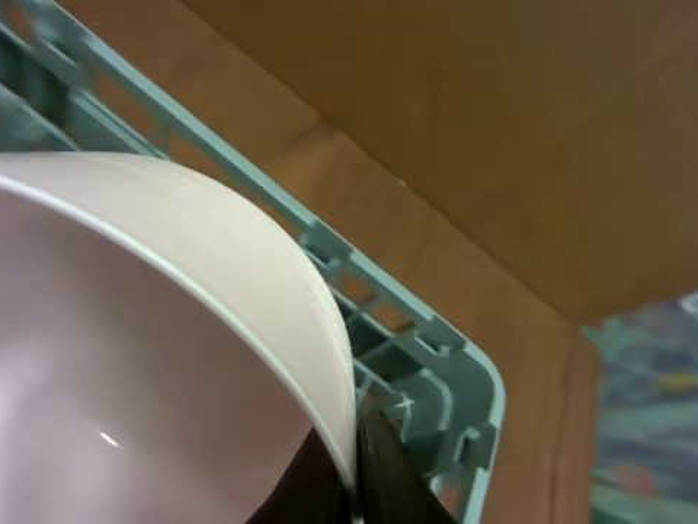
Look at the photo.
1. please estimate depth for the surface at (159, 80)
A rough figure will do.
395 mm from the camera.
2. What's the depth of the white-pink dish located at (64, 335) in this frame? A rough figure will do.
About 137 mm from the camera.
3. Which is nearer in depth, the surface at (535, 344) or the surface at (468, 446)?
The surface at (468, 446), by the look of it.
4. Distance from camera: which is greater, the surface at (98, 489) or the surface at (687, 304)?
The surface at (687, 304) is further away.
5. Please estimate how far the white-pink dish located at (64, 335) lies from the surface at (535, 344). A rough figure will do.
~459 mm
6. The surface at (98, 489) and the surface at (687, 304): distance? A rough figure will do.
That's roughly 547 mm.
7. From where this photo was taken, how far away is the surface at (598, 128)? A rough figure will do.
About 385 mm.
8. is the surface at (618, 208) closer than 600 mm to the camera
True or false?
true
